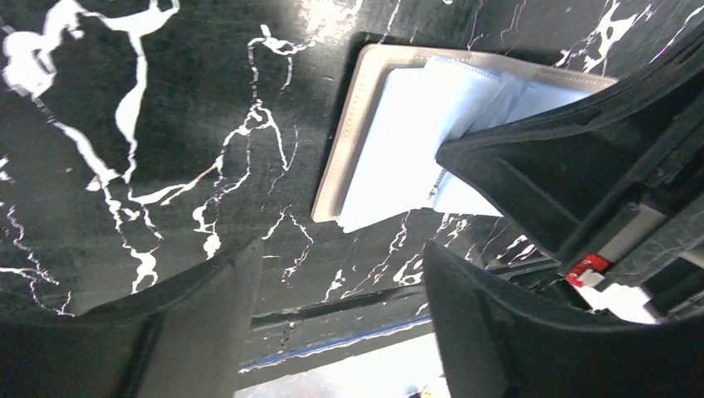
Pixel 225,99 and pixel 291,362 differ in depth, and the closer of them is pixel 225,99.
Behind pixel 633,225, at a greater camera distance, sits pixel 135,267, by 56 mm.
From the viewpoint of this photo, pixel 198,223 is 179 mm away.
